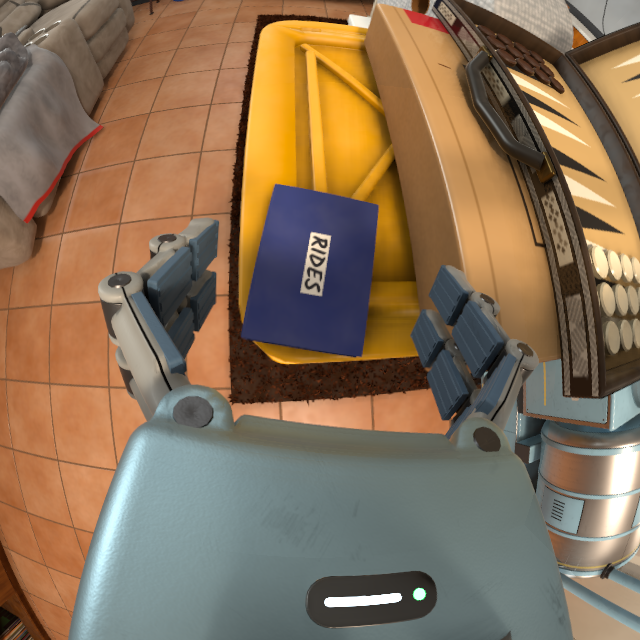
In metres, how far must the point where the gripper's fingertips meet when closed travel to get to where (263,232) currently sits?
0.105

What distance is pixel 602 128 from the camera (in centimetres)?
24.2

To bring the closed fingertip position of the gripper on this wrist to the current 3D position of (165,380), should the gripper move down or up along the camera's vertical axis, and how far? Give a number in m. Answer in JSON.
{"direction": "down", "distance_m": 0.030}

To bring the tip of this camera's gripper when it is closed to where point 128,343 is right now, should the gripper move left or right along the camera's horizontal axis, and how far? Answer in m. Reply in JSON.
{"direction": "left", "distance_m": 0.052}

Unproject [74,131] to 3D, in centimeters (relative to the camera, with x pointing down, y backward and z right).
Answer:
(-82.6, -82.8, -107.6)

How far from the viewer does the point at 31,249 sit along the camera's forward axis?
2.533 feet

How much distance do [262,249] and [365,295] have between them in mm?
86

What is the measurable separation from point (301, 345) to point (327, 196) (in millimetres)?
125

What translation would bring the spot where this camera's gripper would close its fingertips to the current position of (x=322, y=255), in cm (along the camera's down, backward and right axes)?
(-3.3, -8.2, -0.1)

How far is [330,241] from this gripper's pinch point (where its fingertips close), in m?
0.096

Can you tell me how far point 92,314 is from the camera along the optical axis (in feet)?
2.898

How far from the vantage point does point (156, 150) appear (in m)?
1.007

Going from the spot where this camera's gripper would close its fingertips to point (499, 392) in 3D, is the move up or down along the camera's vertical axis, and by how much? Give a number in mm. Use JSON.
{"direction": "down", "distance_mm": 37}

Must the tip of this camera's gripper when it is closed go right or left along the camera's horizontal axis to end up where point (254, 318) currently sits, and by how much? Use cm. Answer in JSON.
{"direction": "left", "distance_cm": 5.0}

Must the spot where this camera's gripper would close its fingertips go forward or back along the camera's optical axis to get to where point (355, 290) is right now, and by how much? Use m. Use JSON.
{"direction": "forward", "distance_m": 0.081}

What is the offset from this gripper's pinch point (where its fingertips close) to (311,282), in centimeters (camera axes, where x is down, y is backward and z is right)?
(-1.2, -7.7, -0.9)

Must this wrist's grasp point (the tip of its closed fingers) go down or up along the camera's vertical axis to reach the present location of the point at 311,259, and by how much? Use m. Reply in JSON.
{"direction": "up", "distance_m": 0.030}

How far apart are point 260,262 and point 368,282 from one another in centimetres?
8.4

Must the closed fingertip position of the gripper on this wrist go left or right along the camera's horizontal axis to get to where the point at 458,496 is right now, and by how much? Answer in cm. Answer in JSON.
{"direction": "right", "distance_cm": 2.2}

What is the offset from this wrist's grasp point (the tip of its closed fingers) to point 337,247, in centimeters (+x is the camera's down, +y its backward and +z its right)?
(-4.0, -8.5, 1.1)
